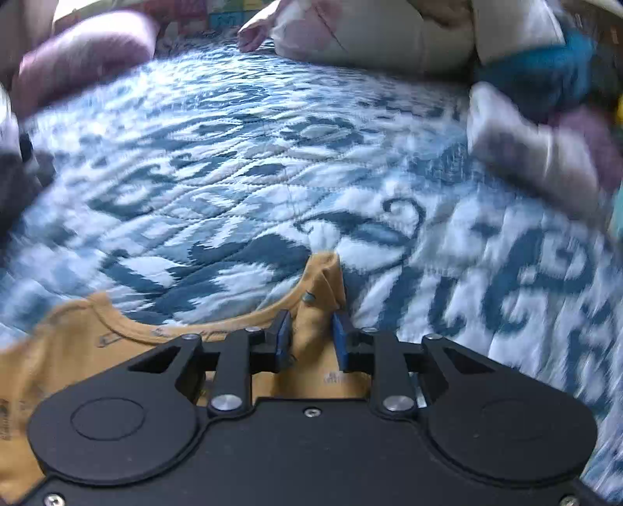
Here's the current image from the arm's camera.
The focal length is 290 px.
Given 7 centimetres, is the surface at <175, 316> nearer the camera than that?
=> no
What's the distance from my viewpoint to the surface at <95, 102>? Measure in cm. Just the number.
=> 49.8
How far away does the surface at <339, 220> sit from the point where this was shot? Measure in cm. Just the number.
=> 21.9
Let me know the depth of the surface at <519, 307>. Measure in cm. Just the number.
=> 16.7
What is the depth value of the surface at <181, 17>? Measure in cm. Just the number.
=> 98.3
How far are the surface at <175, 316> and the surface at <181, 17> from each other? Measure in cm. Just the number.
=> 157.5
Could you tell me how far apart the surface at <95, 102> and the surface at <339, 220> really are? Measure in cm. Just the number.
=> 71.3
